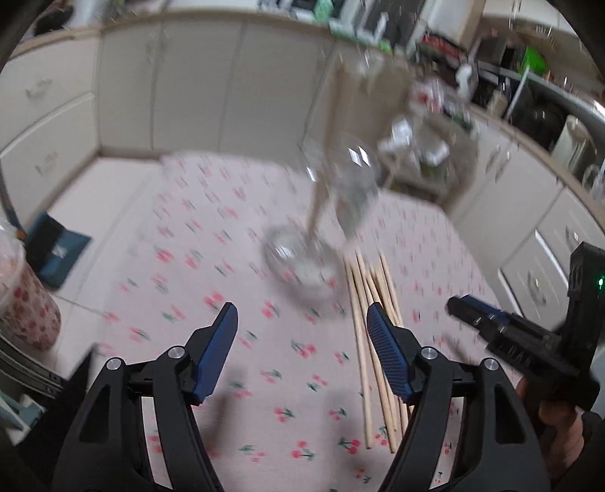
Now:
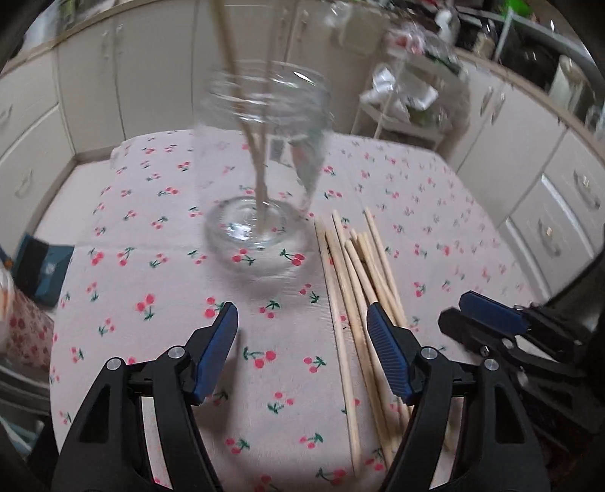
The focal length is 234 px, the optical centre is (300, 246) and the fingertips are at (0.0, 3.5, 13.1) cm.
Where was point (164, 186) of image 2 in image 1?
[224, 206]
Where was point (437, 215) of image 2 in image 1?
[435, 262]
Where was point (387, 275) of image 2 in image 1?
[393, 301]
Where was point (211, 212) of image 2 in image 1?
[267, 237]
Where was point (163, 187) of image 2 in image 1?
[223, 207]
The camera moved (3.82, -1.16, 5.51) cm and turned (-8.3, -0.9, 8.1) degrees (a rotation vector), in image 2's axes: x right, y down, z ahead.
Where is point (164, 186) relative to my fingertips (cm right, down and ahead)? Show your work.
Same point in image 1: (224, 206)
Lens distortion: too large to triangulate
Depth: about 18.8 cm
Right of the camera: about -12.9 cm
Down from the camera: about -5.6 cm
From the fingertips = (right, down, depth) - fingertips = (-12.9, -5.6, 18.8) - (0.0, 3.5, 13.1) = (-12.9, -9.1, 5.7) cm
Is that point where the fingertips would close? no
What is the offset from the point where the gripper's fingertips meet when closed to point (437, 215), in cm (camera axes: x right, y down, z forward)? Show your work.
Same point in image 1: (435, 262)
Lens distortion: too large to triangulate
Depth: about 24.4 cm
Right of the camera: about 16.4 cm
Down from the camera: about -3.7 cm
From the fingertips = (right, down, depth) - fingertips = (16.4, -3.7, 24.4) - (0.0, 3.5, 13.1) = (16.4, -7.2, 11.3) cm
Is that point where the fingertips would close? no
